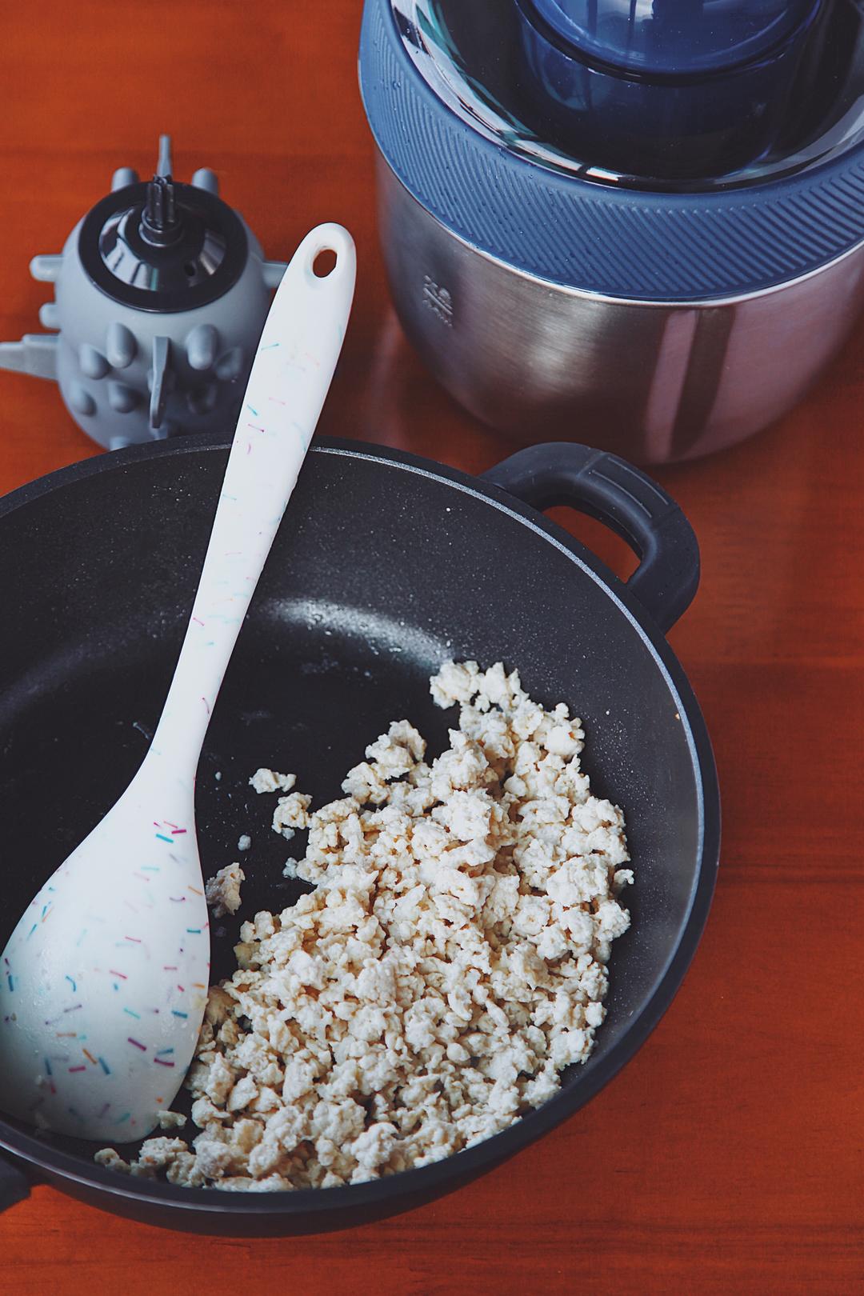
Prompt: Give the depth of the black pan handle at pixel column 618, row 511 relative to the camera. Give it in millimetres.
Response: approximately 596 mm

Prompt: What's the depth to the spoon handle at pixel column 259, row 477 in millimetres?
Response: approximately 598 mm

